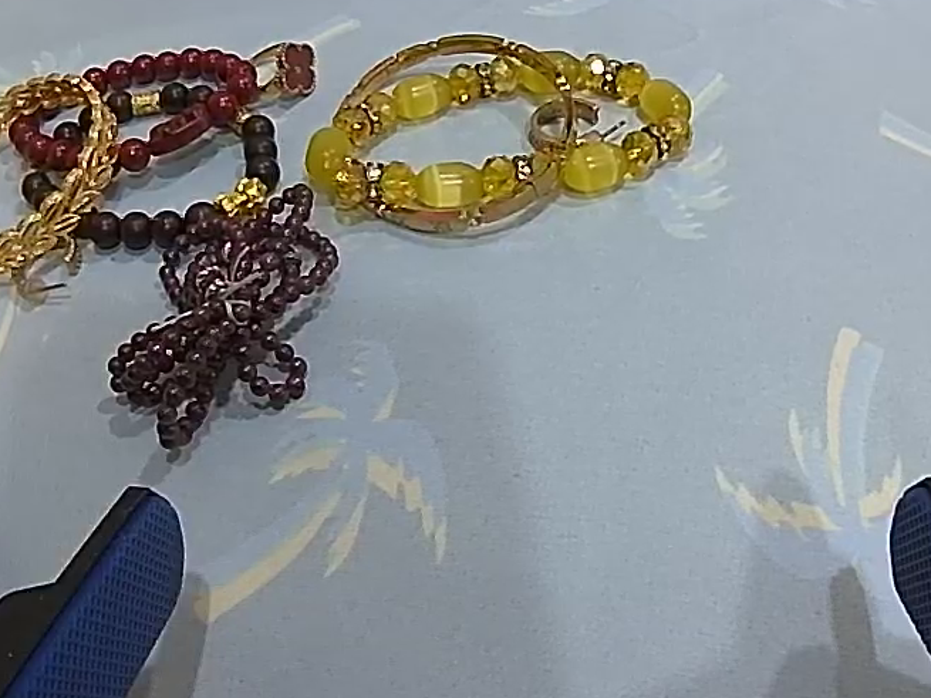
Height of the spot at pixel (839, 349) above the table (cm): 0.0
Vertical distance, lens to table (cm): 13.1
